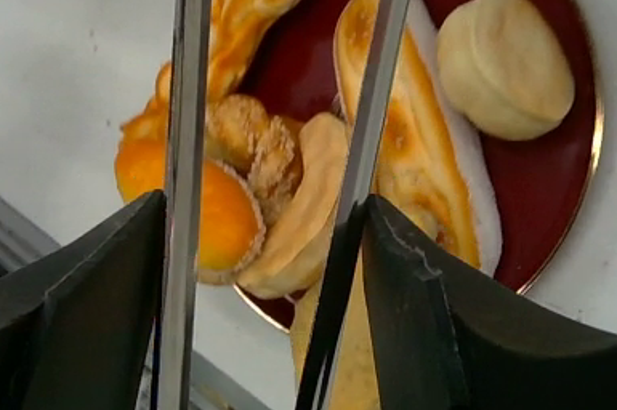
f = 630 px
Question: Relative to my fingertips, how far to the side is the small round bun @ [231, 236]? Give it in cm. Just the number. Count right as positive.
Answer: -2.6

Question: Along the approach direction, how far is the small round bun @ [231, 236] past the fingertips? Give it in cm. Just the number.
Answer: 9.0

